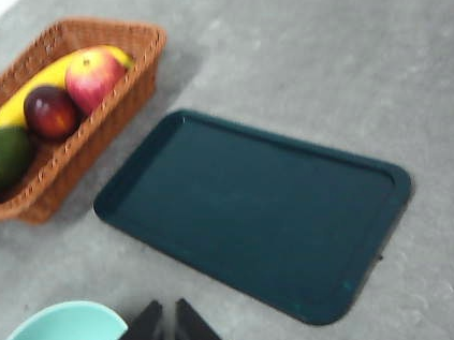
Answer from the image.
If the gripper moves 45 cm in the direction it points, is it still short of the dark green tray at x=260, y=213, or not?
Nope.
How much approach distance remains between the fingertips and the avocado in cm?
About 38.7 cm.
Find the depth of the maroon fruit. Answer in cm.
About 53.2 cm.
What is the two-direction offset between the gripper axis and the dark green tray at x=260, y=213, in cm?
Right 8.4 cm, then down 9.6 cm.
